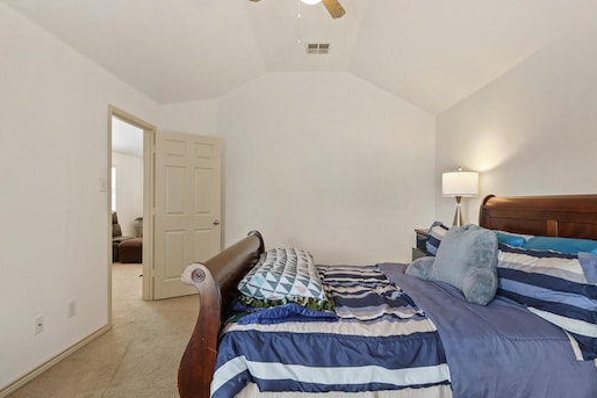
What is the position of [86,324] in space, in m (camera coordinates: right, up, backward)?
(-1.75, -1.04, -2.51)

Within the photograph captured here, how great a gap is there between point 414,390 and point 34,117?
2743mm

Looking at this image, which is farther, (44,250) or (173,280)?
(173,280)

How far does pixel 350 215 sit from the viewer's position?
4009 mm

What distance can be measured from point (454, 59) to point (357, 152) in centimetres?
155

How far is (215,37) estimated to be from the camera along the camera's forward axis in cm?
291

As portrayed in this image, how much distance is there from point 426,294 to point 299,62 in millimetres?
3111

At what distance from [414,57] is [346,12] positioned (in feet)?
2.71

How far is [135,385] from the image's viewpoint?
1.93 metres

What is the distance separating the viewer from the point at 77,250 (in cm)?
244

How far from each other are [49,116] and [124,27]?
2.91 ft

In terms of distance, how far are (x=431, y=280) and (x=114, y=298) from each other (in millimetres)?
3554

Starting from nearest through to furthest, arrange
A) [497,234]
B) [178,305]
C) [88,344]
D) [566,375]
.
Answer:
[566,375]
[497,234]
[88,344]
[178,305]

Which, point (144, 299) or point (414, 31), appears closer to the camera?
point (414, 31)

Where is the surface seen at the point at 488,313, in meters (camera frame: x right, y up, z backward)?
(0.87, -0.53, -1.37)

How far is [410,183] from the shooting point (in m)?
3.97

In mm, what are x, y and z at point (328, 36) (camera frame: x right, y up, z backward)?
(313, 1688, -3151)

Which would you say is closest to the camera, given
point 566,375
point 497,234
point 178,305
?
point 566,375

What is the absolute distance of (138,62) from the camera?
2839mm

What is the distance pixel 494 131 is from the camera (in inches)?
108

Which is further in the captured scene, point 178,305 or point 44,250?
point 178,305

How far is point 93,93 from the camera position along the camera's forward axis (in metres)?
2.64

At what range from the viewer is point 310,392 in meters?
1.17
